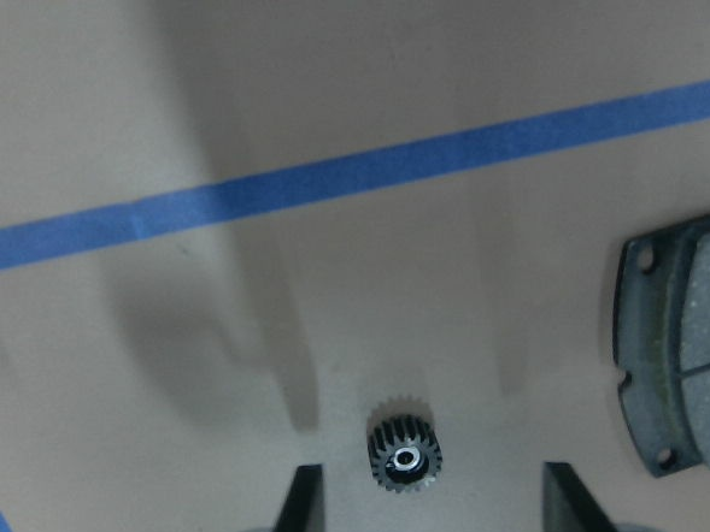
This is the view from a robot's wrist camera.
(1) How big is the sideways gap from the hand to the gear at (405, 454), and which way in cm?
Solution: Left: 0.7 cm
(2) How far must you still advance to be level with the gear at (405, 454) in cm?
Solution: 1.2 cm
